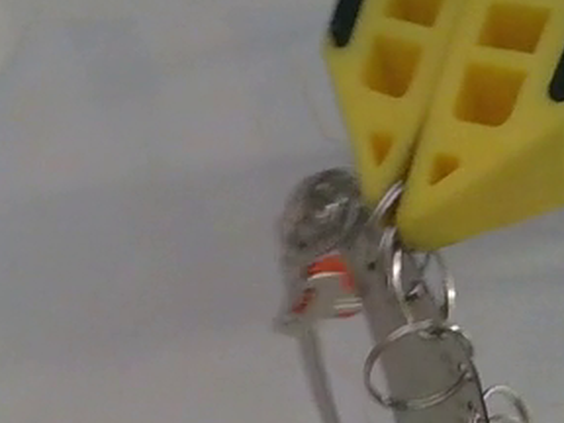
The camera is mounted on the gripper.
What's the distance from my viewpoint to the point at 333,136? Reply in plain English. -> Judging by eye, the point at 333,136 is 482 mm from the camera.
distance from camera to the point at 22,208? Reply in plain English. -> The range from the camera to the point at 22,208 is 492 mm.
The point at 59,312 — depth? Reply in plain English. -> From where the picture was taken, the point at 59,312 is about 423 mm away.
